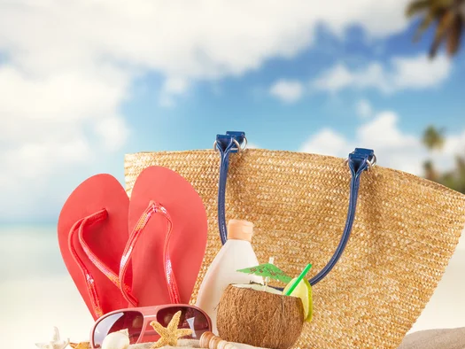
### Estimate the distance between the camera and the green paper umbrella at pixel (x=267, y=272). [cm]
114.7 cm.

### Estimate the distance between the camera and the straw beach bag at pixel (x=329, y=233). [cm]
132.7 cm.

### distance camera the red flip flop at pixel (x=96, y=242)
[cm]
129.8 cm.

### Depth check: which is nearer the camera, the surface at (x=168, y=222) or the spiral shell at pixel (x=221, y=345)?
The spiral shell at pixel (x=221, y=345).

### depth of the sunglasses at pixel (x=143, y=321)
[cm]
113.8 cm.

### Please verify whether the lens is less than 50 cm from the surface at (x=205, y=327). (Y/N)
N.

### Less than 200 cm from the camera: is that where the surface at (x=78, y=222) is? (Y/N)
Y.

